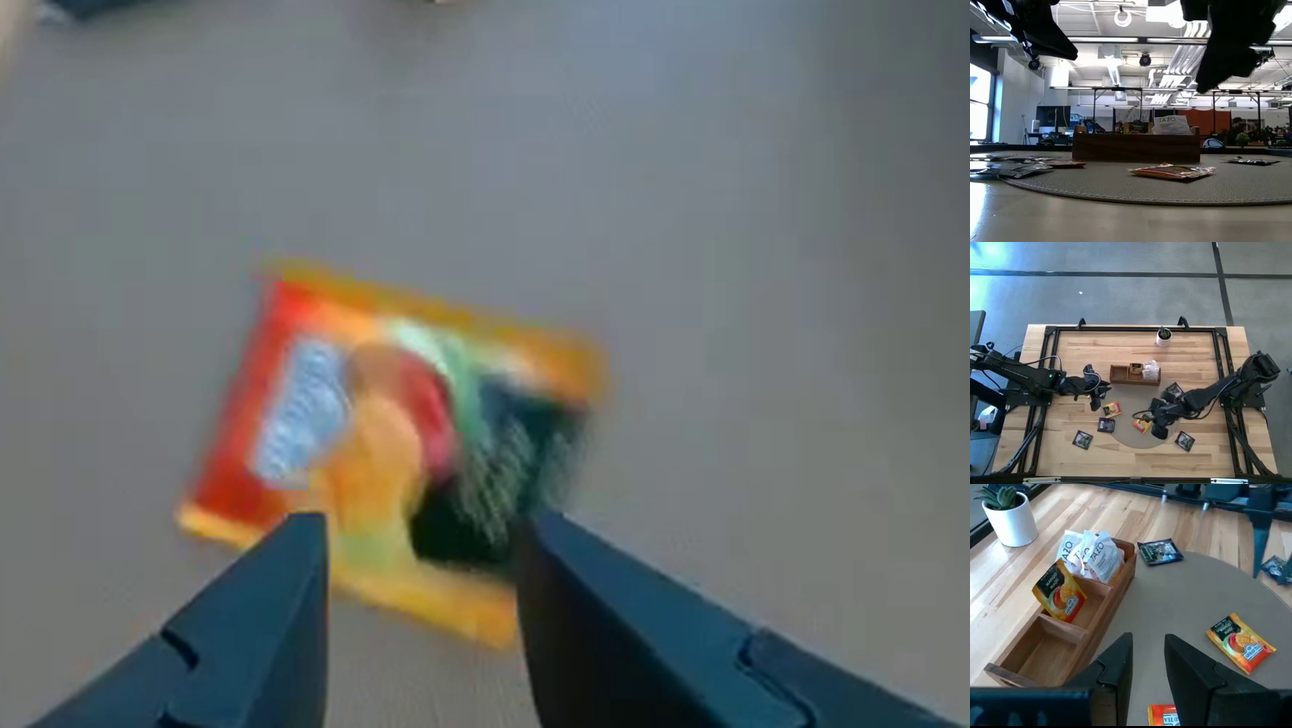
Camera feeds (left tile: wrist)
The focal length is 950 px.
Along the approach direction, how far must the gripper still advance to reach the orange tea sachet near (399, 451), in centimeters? 8.8cm.
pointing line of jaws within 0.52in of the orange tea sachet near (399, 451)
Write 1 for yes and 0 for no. 0
